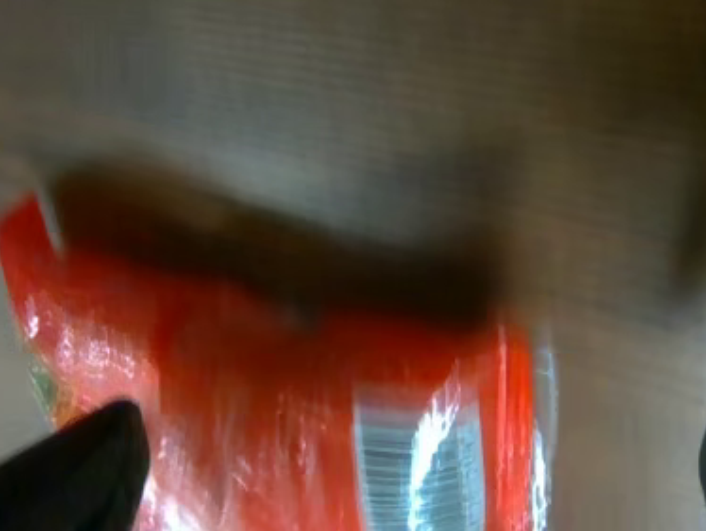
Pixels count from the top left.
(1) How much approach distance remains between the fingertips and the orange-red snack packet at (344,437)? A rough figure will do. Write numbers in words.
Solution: two centimetres
